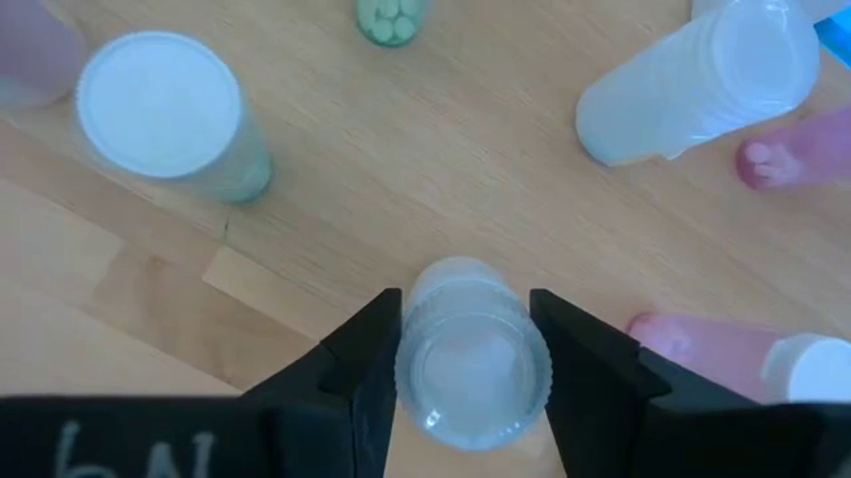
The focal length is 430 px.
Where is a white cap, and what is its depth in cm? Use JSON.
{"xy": [161, 112], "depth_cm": 7.4}
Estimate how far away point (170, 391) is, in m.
0.26
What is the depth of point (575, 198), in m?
0.16
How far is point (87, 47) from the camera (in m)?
0.13
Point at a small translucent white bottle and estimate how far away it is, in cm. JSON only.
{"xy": [474, 367], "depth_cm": 8.3}
